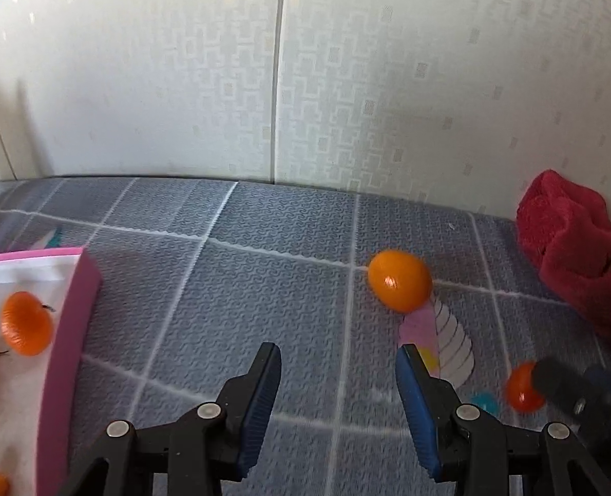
From the viewpoint, pixel (234, 5) is farther than pixel (577, 382) by approximately 0.087 metres.
In this image, pixel (102, 284) is behind pixel (324, 375) by roughly 0.031 metres.
From pixel (524, 125) to pixel (207, 128) it is 0.263 metres.
From the lens, pixel (207, 128) is about 0.246 metres away.
The distance from the camera to pixel (554, 190) is 0.182 metres.
In camera coordinates, pixel (524, 125) has a depth of 0.197 metres.
The actual distance between pixel (234, 5) and pixel (102, 284) is close to 0.214 metres.
